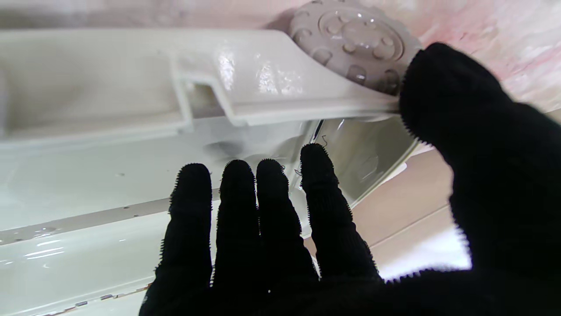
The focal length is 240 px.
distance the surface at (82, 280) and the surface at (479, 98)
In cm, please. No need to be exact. 27 cm.
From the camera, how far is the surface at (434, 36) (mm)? 152 mm.
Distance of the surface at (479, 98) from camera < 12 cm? Yes.
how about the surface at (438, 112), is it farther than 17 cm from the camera No.
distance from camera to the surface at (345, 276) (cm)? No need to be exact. 8 cm.
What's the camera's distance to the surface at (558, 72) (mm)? 252 mm.
